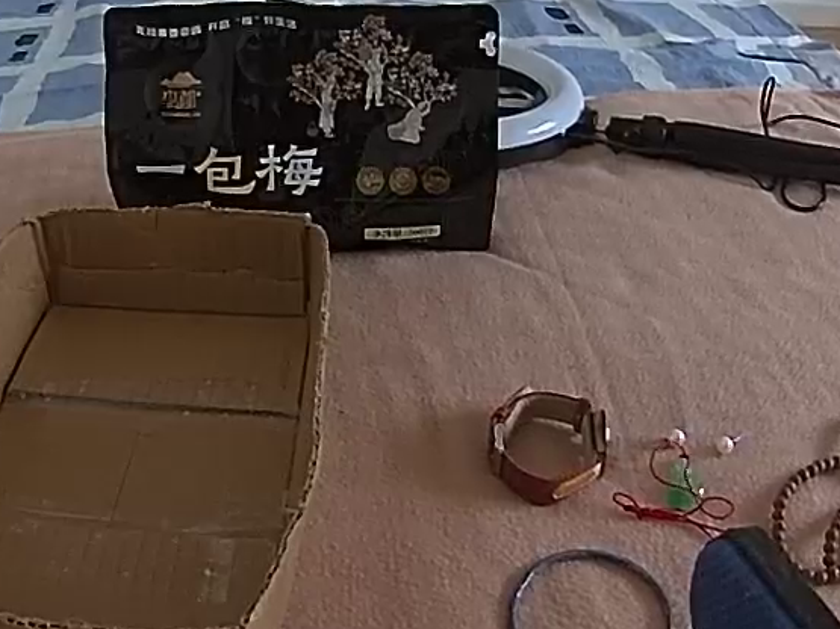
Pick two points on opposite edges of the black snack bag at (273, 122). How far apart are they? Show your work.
Real size ~ 23.6 cm
Endpoints: (103, 118), (498, 129)
Size in the image = sqrt((498 - 103)**2 + (129 - 118)**2) = 395 px
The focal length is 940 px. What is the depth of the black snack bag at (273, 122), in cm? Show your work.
Depth = focal length * real size / size in the image = 940 * 23.6 / 395 = 56.2 cm
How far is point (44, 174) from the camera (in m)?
0.670
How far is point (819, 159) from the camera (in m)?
0.625
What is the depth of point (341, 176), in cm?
55.8
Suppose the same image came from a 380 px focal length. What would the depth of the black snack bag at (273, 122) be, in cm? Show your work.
Depth = focal length * real size / size in the image = 380 * 23.6 / 395 = 22.7 cm
